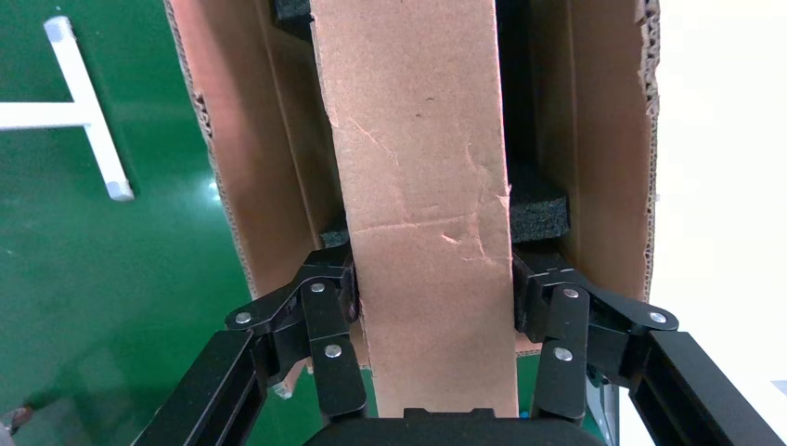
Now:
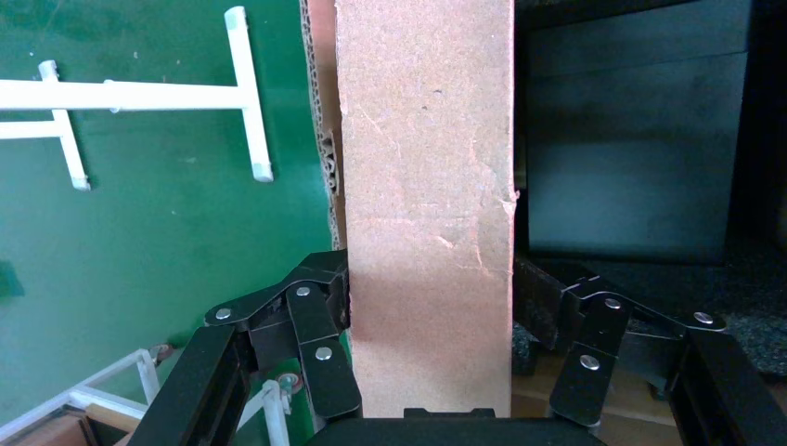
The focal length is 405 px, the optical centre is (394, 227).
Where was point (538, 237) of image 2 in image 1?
hidden
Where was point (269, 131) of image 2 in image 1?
[120, 147]
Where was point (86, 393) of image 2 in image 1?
out of view
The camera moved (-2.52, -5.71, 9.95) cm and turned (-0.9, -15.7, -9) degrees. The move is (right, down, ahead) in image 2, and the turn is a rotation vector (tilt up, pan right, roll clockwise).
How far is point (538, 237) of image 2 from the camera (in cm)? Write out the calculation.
In image 1: hidden, so can't triangulate
Depth by eye: about 40.5 cm
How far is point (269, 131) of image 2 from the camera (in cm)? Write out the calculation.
In image 1: (120, 147)
Lens distortion: small
With the camera's turn undone = (120, 147) rotated by (0.9, 15.7, 9) degrees = (272, 122)
Shift in y = 122 - 131 = -9 px, too small to triangulate
Depth by eye: about 123.9 cm
